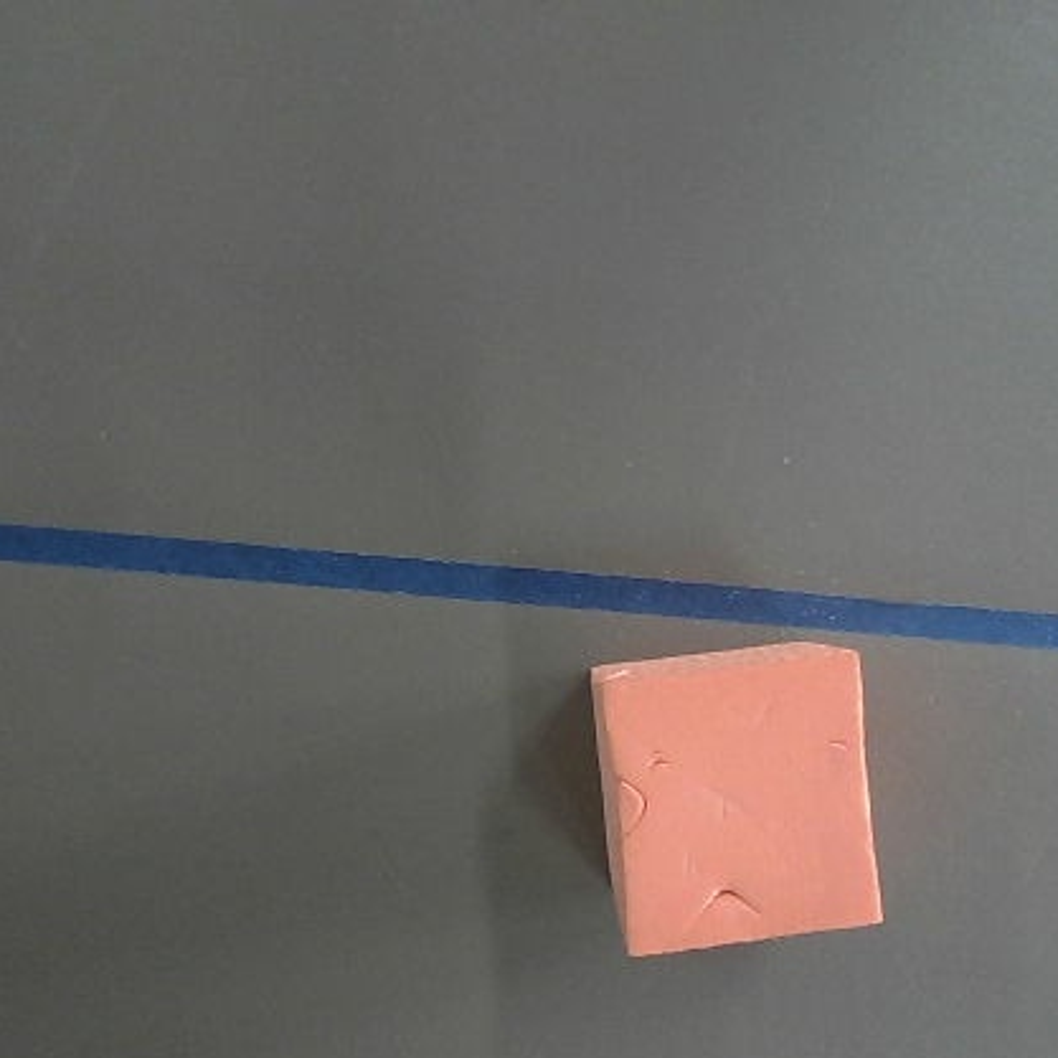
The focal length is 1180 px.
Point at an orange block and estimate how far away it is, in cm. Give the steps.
Location: (729, 749)
Edge pixels: (722, 653), (753, 936)
Size in pixels = √((753 − 722)² + (936 − 653)²) = 285 px
True size ≈ 6.3 cm
Depth = focal length × true size ÷ size in pixels = 1180 × 6.3 ÷ 285 = 26.1 cm
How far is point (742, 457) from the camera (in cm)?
32.3
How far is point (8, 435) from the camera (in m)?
0.31
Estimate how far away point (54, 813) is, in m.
0.31
